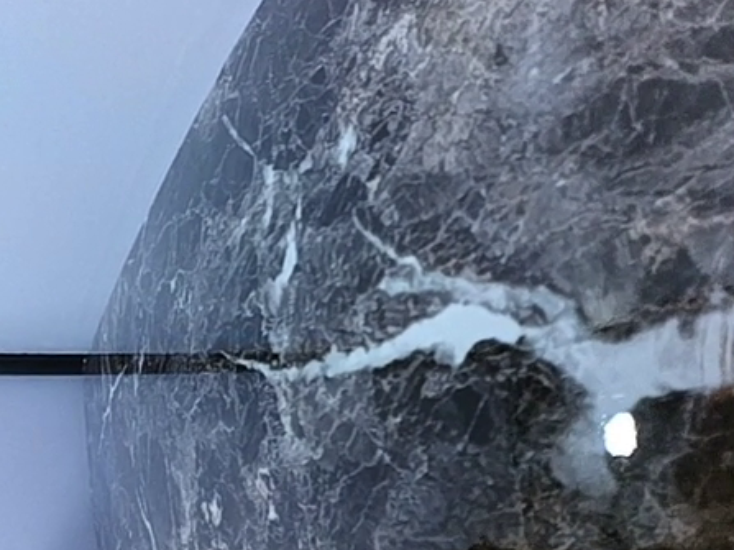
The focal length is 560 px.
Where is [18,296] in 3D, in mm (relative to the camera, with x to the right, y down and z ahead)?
(-331, 15, 465)

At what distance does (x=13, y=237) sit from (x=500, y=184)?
0.376m

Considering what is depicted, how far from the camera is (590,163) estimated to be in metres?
0.069

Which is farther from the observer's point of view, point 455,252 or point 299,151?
point 299,151

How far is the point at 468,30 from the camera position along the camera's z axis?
90 mm

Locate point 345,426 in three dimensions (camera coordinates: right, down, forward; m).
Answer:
(-0.004, 0.032, 0.117)

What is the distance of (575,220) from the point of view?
0.071 m

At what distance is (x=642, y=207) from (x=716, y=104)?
1.6 centimetres

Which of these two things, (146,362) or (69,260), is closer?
(146,362)

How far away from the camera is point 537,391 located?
0.074 metres

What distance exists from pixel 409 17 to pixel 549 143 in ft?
0.156

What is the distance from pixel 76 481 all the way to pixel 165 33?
0.744 metres

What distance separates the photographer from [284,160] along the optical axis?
0.152 m

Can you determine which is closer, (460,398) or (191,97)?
(460,398)

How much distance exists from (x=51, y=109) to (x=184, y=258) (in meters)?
0.097

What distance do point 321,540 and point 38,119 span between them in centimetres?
22.8

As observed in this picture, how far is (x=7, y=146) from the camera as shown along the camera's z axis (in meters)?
0.244

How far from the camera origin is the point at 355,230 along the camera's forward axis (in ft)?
0.388

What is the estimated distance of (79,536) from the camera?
689mm

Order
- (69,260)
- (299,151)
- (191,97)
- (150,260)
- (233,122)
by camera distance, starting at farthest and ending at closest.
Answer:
1. (69,260)
2. (150,260)
3. (191,97)
4. (233,122)
5. (299,151)

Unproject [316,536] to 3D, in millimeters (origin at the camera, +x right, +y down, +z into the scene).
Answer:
(-12, 63, 125)

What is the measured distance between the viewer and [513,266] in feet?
0.263

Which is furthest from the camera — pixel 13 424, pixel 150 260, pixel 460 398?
pixel 13 424
